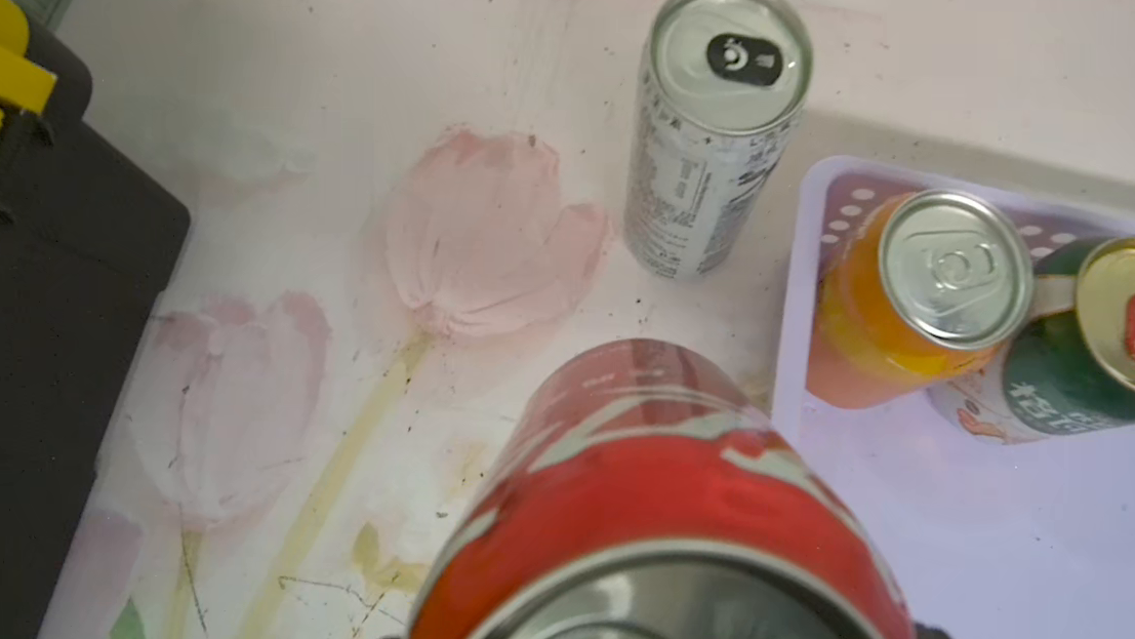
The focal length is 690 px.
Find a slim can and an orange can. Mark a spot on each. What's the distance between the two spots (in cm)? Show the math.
Slim can: pixel (727, 56), depth: about 22.0 cm
Orange can: pixel (926, 287), depth: about 23.6 cm
Gap across the image: about 9.8 cm
Depth gap = 23.6 - 22.0 = 1.6 cm
Distance = sqrt(gap across the image^2 + depth gap^2) = sqrt(9.8^2 + 1.6^2) = 9.9 cm
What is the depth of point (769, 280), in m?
0.356
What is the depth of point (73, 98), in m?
0.235
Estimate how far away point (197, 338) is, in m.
0.324
